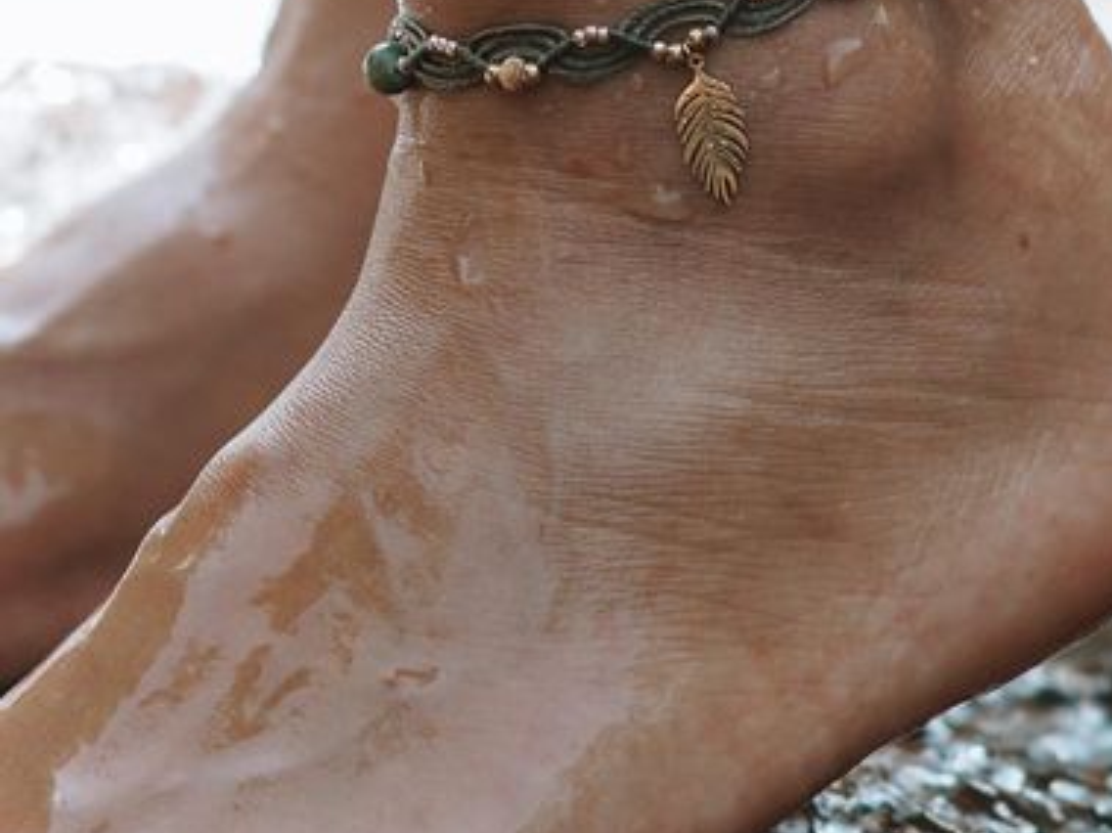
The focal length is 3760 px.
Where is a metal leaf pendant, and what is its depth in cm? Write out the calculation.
Position in the image: (711, 133)
Endpoints: (699, 65), (726, 203)
Apparent size = sqrt((726 - 699)^2 + (203 - 65)^2) = 141 px
Physical size ≈ 1.7 cm
Depth = focal length * physical size / apparent size = 3760 * 1.7 / 141 = 45.3 cm
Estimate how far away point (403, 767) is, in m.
0.445
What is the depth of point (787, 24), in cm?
45.8
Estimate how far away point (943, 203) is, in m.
0.473
